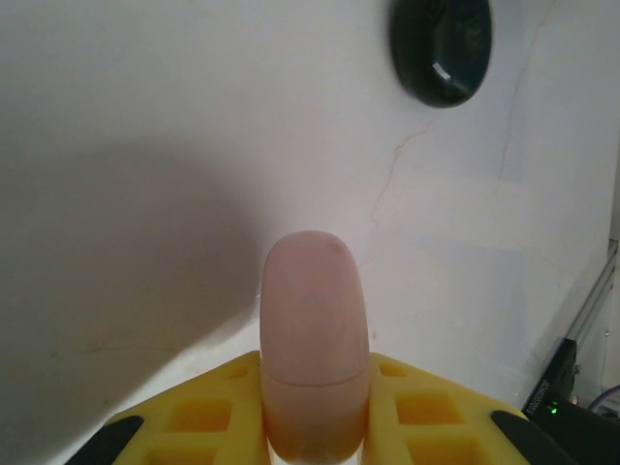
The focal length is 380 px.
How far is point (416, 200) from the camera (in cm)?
16.4
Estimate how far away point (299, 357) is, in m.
0.063
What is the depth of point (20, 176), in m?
0.071
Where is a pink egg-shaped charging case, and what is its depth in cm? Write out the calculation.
Position in the image: (315, 329)
Edges: (260, 347), (368, 347)
Apparent span = 368 − 260 = 108 px
Actual span ≈ 2.0 cm
Distance = focal length × actual span ÷ apparent span = 380 × 2.0 ÷ 108 = 7.0 cm
